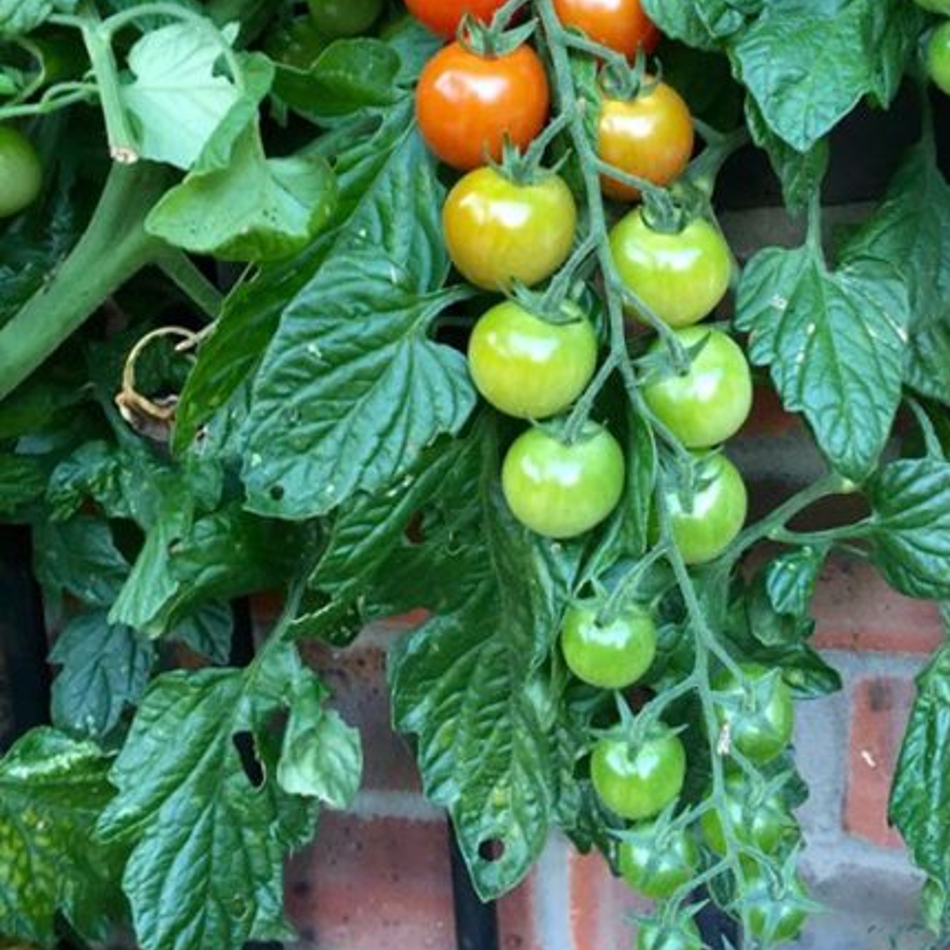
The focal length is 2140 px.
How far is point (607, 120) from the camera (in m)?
0.48
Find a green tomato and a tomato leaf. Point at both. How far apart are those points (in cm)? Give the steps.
Green tomato: pixel (530, 359), depth ≈ 46.0 cm
Tomato leaf: pixel (829, 346), depth ≈ 48.5 cm
Offset across the image ≈ 6.7 cm
Depth offset = 48.5 − 46.0 = 2.5 cm
Straight-line distance = √(offset across the image² + depth offset²) = √(6.7² + 2.5²) = 7.2 cm
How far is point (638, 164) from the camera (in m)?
0.48
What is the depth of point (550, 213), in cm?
46.6
